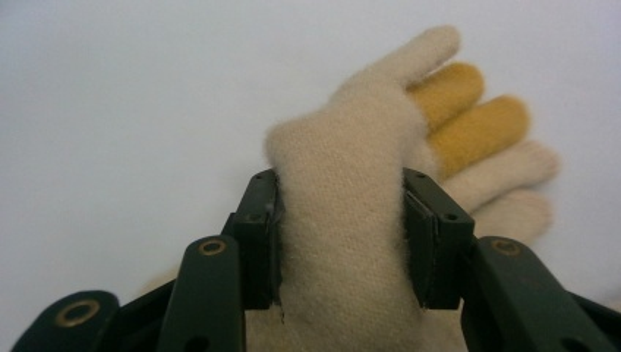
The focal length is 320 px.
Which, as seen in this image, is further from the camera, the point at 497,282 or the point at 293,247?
the point at 293,247

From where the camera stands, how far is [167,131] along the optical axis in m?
0.163

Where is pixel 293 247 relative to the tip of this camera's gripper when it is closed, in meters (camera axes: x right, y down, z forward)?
(-0.013, 0.011, -0.023)

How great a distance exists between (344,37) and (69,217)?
0.175 m

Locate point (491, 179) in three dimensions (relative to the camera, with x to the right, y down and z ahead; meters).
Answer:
(0.082, 0.001, 0.142)

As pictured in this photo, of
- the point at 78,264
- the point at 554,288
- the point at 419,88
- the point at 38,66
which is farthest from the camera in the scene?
the point at 38,66

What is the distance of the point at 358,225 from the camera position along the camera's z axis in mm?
89

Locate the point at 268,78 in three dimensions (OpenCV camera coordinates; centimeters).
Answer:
(-2.3, -5.6, 18.0)

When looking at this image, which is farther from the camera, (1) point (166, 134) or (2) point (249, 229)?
(1) point (166, 134)

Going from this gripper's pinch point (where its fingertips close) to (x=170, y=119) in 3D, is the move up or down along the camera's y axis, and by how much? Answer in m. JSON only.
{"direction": "up", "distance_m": 0.038}

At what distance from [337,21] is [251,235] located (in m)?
0.172

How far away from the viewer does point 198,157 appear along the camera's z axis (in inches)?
6.19

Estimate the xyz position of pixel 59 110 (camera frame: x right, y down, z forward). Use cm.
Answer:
(-13.2, -3.5, 16.7)

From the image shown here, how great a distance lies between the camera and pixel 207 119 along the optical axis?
0.548 feet

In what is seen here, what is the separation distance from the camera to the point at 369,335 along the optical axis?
82 mm

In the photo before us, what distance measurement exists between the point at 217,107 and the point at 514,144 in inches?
6.11

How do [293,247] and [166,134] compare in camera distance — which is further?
[166,134]

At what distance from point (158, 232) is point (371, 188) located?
0.326 feet

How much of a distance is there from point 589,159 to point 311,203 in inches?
6.39

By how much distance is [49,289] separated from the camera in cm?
12.7

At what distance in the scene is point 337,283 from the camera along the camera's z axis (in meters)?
0.084

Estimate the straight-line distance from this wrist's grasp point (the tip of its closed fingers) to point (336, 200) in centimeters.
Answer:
2.1

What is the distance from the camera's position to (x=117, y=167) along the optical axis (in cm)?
15.4

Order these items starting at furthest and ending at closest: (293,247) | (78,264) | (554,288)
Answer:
(78,264) → (293,247) → (554,288)

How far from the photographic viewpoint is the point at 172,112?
0.169 metres

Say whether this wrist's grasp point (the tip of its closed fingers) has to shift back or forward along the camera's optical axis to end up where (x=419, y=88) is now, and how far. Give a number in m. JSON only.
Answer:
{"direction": "forward", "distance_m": 0.043}

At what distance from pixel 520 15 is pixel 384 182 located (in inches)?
7.80
